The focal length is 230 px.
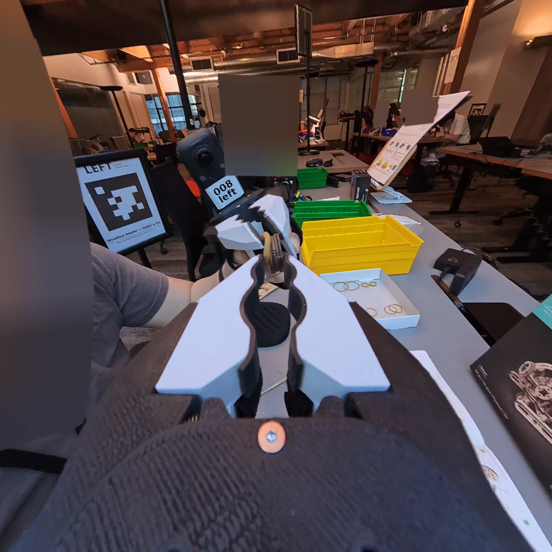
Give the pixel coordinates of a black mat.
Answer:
(270, 322)

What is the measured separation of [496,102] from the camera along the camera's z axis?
16.110 feet

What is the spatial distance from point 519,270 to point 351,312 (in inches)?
100.72

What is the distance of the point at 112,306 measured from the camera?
363 mm

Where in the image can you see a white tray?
(400, 322)

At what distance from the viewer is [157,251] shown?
2618mm

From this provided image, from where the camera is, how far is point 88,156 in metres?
0.652

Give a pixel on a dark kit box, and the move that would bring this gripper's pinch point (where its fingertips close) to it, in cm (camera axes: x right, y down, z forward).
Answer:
[513,388], offset (33.0, 16.8, 16.6)

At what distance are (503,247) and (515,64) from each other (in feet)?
17.555

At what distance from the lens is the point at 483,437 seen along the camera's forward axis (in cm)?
31.7

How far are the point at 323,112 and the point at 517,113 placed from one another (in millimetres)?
4459

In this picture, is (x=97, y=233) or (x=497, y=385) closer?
(x=497, y=385)

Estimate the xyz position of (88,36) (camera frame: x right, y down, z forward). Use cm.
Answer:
(-319.6, -408.5, 395.7)

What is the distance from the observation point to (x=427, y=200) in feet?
11.102

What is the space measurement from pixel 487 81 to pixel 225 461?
7646 mm

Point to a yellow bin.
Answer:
[358,242]

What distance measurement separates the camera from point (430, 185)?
12.253ft

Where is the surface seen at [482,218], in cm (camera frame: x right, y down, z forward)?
(240.9, -67.5, 269.7)

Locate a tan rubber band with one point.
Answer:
(265, 247)

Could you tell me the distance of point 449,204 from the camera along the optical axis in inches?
125.06

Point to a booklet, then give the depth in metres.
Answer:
(489, 465), 0.289 metres

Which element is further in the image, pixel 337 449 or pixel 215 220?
pixel 215 220

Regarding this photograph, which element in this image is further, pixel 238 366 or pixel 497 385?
pixel 497 385
